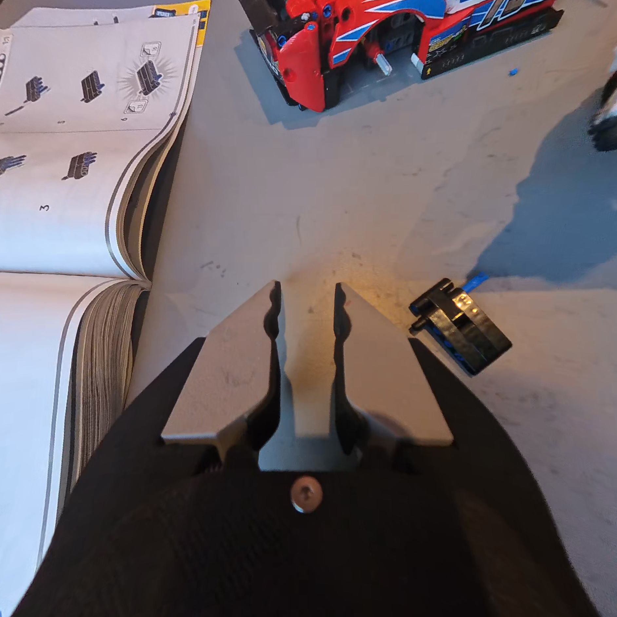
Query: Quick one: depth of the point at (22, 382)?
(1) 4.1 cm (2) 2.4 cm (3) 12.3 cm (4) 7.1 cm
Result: (3)
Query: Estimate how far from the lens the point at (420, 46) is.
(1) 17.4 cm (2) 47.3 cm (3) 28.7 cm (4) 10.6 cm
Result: (1)
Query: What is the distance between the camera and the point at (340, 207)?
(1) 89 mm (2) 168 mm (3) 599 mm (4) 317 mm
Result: (2)
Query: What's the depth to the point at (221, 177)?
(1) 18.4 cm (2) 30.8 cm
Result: (1)
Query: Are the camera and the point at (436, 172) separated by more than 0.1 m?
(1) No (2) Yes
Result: (2)
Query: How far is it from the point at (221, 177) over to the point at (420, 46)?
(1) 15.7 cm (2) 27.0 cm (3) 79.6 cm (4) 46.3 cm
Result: (1)
